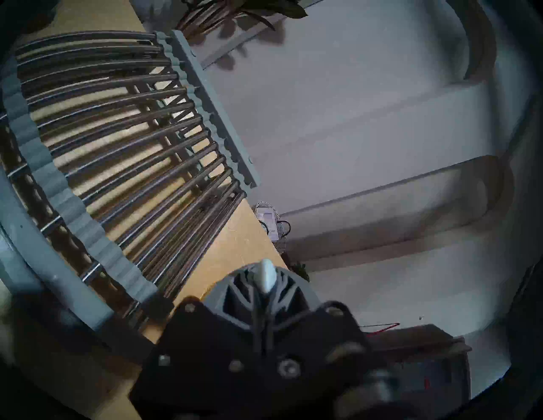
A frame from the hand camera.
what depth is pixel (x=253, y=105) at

Pixel (x=253, y=105) is at a depth of 1.52 m.

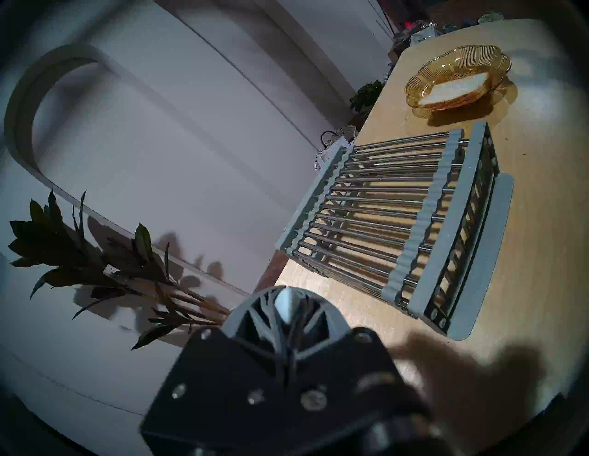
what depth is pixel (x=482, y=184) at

Pixel (x=482, y=184) is at a depth of 0.23 m.

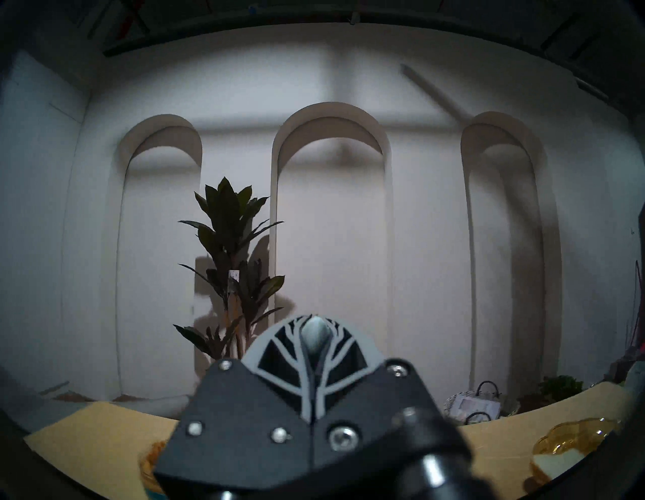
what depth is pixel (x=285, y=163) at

Pixel (x=285, y=163) is at a depth of 1.80 m.

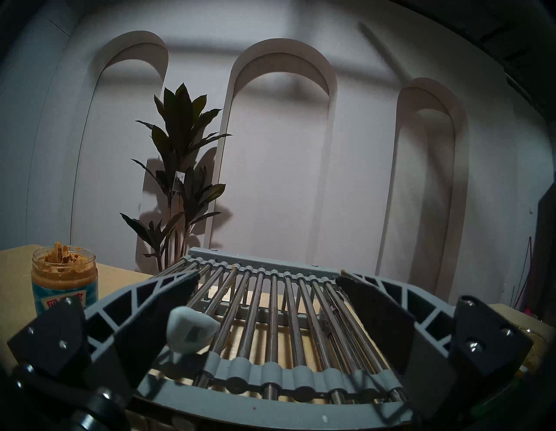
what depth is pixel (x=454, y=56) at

Pixel (x=454, y=56) is at a depth of 1.51 m.

